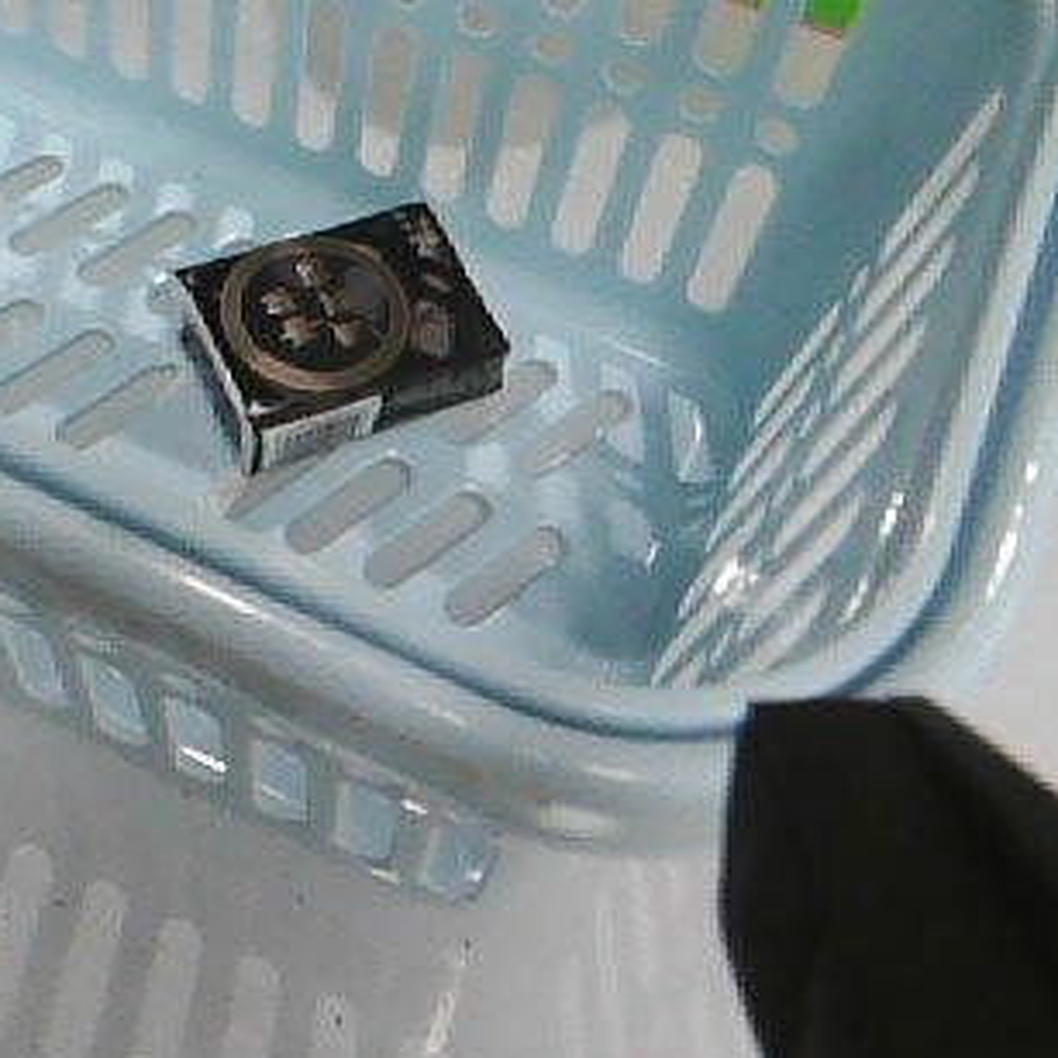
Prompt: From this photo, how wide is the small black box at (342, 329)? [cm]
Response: 7.1 cm.

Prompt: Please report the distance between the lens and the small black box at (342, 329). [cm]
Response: 42.8 cm.

